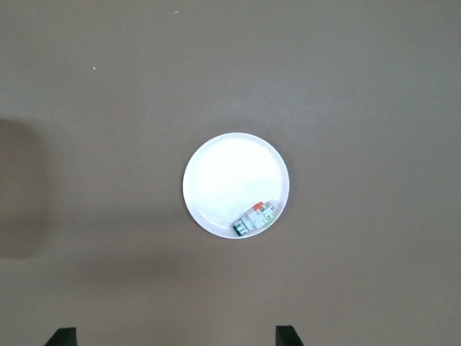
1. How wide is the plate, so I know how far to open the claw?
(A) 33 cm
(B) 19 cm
B
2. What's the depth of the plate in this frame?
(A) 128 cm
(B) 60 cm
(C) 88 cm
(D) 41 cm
B
